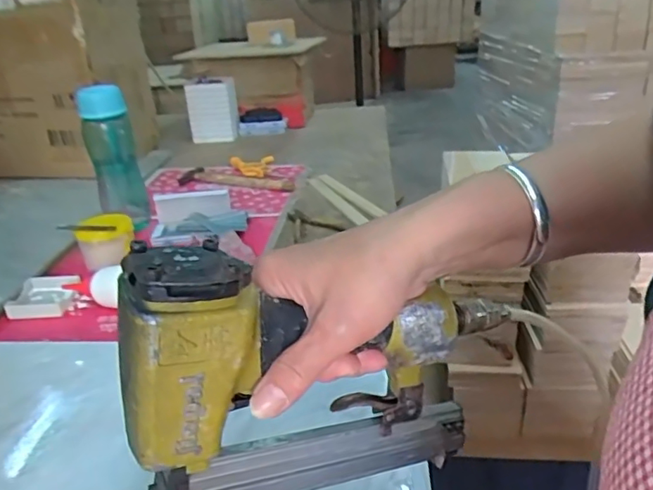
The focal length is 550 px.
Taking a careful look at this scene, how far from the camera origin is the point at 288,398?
0.926ft

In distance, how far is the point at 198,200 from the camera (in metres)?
0.910

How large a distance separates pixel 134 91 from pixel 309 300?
1.132 m

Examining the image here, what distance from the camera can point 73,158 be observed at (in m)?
1.137

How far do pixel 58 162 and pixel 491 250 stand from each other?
1076mm

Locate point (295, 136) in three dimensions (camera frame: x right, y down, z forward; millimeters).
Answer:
(-82, -291, 1469)

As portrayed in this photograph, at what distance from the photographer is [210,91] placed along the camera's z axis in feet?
4.621

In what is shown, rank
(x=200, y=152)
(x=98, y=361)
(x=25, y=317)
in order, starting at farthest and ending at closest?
1. (x=200, y=152)
2. (x=25, y=317)
3. (x=98, y=361)

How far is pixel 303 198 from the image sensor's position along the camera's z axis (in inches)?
39.67

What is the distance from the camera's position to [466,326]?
0.361 metres

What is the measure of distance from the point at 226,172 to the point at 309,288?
91.4 centimetres

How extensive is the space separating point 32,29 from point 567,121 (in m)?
1.691

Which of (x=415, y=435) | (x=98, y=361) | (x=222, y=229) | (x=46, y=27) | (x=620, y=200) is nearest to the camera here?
(x=620, y=200)

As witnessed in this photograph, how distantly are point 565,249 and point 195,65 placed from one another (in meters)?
1.299

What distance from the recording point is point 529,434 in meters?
0.784

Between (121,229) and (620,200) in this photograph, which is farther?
(121,229)

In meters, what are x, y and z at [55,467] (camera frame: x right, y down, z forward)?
(-0.222, 0.183, 0.450)

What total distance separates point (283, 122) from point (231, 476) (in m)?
1.258

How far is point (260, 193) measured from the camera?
106.3 cm

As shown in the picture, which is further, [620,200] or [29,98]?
[29,98]

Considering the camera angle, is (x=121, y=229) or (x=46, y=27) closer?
(x=121, y=229)

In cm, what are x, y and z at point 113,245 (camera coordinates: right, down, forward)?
(-31.0, 0.1, 79.9)

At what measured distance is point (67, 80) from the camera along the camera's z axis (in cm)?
106.1
